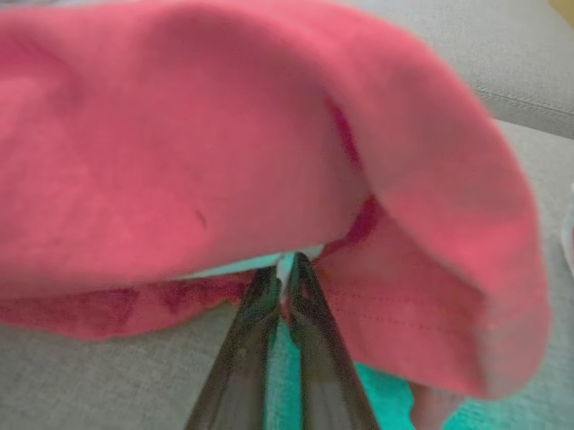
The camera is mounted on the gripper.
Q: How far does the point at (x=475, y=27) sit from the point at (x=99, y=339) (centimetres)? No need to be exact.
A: 50 cm
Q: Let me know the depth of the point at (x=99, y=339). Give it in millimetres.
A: 87 mm
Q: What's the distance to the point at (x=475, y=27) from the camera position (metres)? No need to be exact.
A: 0.38 m
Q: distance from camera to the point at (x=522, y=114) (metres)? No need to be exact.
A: 0.33 m
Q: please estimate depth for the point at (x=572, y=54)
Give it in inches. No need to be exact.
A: 15 in
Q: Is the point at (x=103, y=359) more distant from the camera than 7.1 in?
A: no
